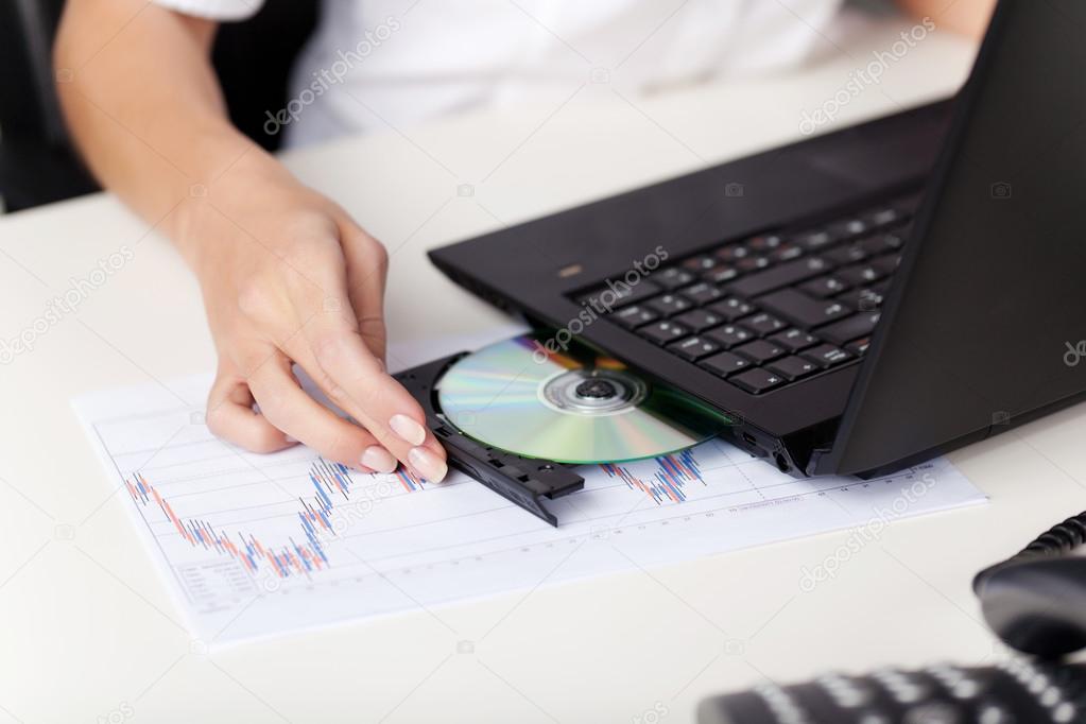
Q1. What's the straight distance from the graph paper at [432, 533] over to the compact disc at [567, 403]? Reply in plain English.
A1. The 3D distance between the graph paper at [432, 533] and the compact disc at [567, 403] comes to 8.8 centimetres.

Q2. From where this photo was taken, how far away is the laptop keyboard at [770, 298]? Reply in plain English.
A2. Looking through the camera, the laptop keyboard at [770, 298] is about 78.2 centimetres away.

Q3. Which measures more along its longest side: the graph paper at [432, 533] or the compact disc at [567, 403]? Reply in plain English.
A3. Out of the graph paper at [432, 533] and the compact disc at [567, 403], the one that is bigger in person is the graph paper.

